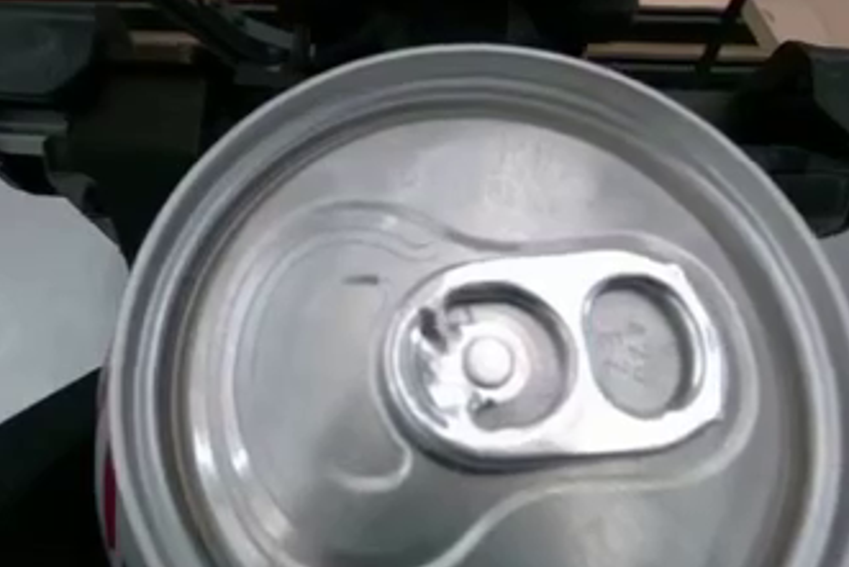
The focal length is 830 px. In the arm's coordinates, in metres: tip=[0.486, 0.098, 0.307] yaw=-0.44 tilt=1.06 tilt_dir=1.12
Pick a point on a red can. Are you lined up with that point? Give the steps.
Red can: pixel (486, 434)
Where the gripper would land if it went straight down: (437, 395)
Error right in the image: about -0.002 m
Error up in the image: about -0.027 m
Image right, in the arm's axes = (cos(yaw), sin(yaw)) = (cos(-0.44), sin(-0.44)) = (0.905, -0.426)
Image up, in the arm's axes = (-sin(yaw), cos(yaw)) = (0.426, 0.905)
Move = error right * image right + error up * image up = -0.002 * (0.905, -0.426) + (-0.027) * (0.426, 0.905) = (-0.013, -0.024) m
Target = tip + move = (0.486, 0.098) + (-0.013, -0.024) = (0.473, 0.074) m
Distance to move = sqrt((-0.013)^2 + (-0.024)^2) = 0.027 m
Lined up (within 0.02 m)? 0.027 >= 0.02, so no
